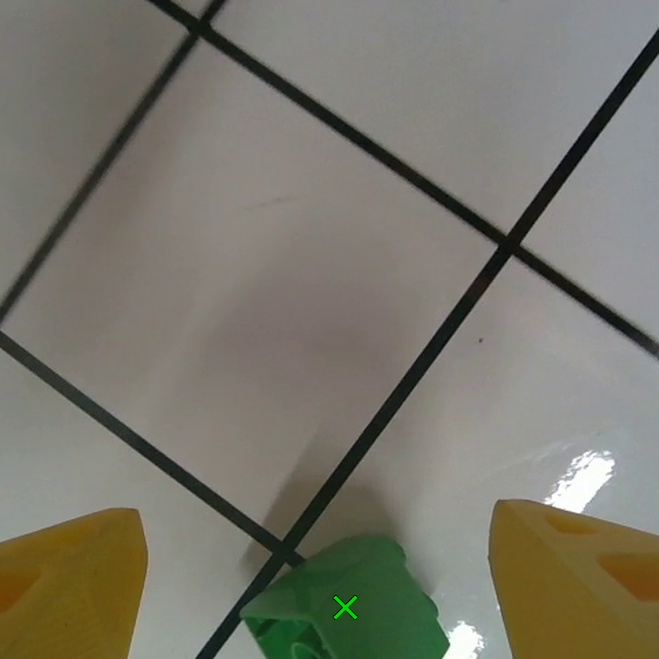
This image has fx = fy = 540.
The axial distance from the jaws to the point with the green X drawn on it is 0.011 m.
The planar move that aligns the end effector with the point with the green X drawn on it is 0.007 m right and 0.033 m down.
